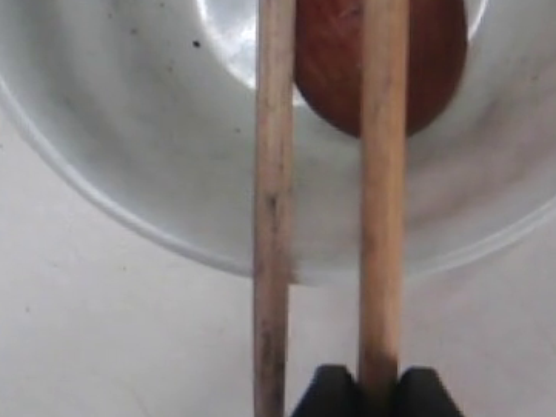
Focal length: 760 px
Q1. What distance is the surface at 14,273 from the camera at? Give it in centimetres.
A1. 19.4cm.

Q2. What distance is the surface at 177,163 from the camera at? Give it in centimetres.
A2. 14.9cm.

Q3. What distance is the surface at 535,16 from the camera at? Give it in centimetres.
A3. 15.9cm.

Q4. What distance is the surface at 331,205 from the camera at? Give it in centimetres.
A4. 15.0cm.

